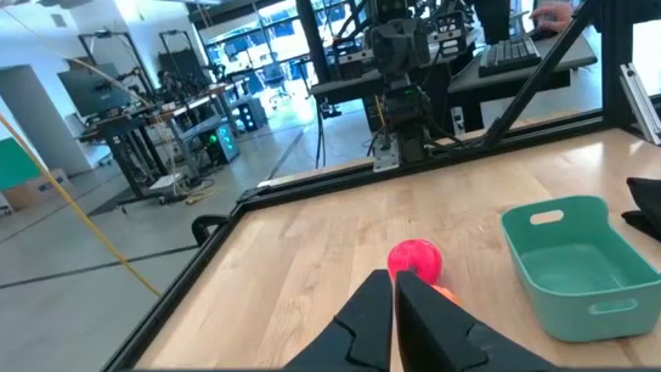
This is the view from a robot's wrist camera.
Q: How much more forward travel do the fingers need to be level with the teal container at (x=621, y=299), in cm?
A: 16.3 cm from the fingertips.
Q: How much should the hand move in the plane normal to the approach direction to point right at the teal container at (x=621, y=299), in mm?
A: You'd move 189 mm to the right and 101 mm down.
